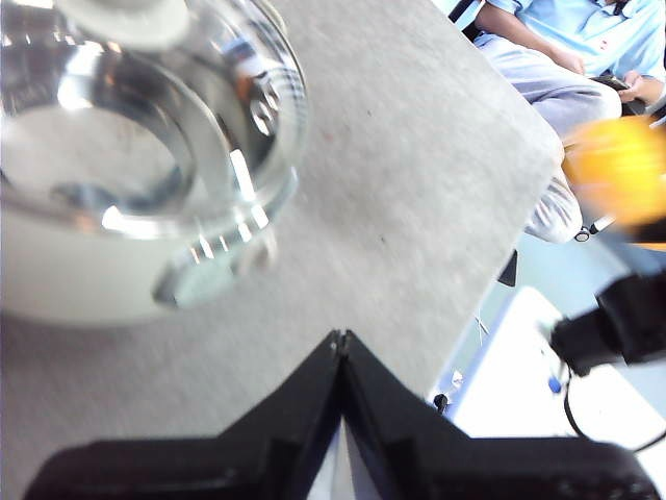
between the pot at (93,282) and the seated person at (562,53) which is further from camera the seated person
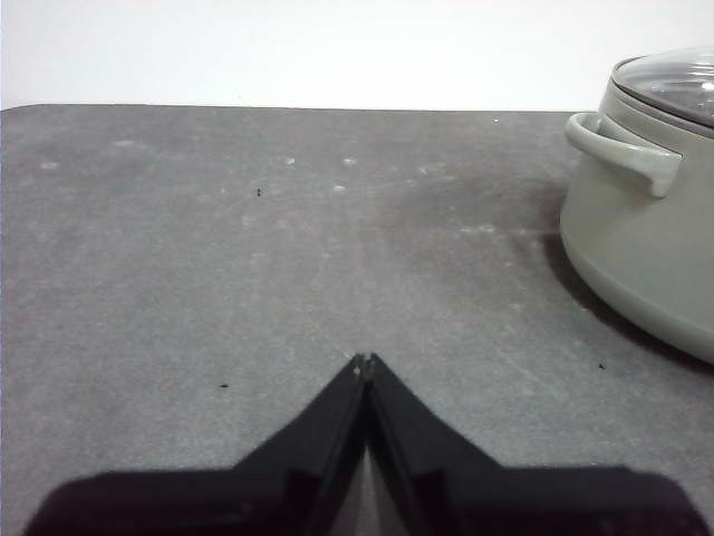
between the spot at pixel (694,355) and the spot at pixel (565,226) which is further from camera the spot at pixel (565,226)
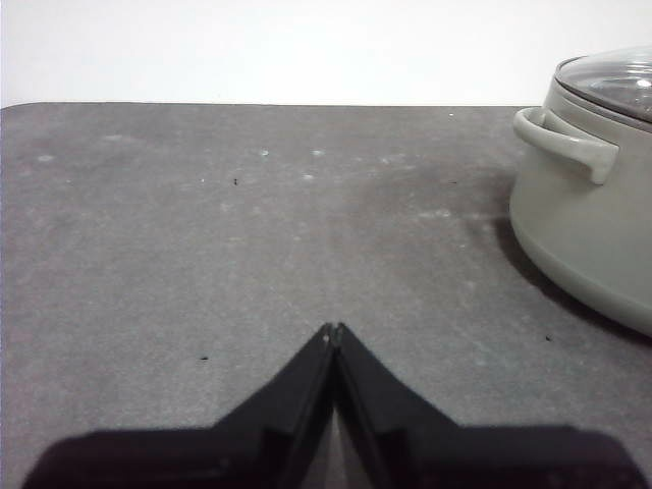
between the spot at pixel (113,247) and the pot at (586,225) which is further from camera the spot at pixel (113,247)
